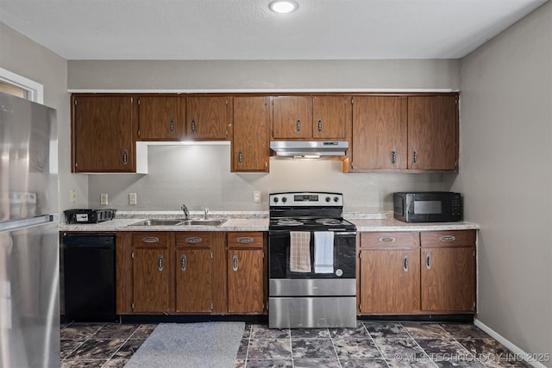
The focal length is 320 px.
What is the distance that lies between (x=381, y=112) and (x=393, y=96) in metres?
0.20

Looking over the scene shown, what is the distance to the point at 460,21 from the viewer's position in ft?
7.87

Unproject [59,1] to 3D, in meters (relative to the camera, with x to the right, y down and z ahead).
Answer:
(-1.42, -1.20, 2.12)

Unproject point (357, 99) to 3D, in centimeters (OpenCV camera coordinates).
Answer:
(80, -82, 315)

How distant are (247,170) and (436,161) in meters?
1.86

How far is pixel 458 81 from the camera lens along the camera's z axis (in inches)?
124

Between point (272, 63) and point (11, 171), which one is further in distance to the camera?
point (272, 63)

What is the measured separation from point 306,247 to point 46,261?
182 cm

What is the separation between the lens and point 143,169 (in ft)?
11.0

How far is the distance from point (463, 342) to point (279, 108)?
255 centimetres

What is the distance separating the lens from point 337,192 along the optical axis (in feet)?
11.3

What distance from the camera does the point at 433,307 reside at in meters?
2.90

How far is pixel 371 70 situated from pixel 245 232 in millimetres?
1971

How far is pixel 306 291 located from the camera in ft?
9.17

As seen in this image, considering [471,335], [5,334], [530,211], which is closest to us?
[5,334]

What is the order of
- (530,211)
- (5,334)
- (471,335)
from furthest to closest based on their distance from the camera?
(471,335) > (530,211) > (5,334)

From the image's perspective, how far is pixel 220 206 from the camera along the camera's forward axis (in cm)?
346

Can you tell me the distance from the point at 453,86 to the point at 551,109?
116cm

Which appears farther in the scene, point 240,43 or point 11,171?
point 240,43

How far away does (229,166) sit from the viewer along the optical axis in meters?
3.44

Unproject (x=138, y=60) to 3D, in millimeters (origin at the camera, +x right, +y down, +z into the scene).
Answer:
(-1335, -1197, 3137)

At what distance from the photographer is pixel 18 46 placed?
2553 mm

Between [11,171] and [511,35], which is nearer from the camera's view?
[11,171]
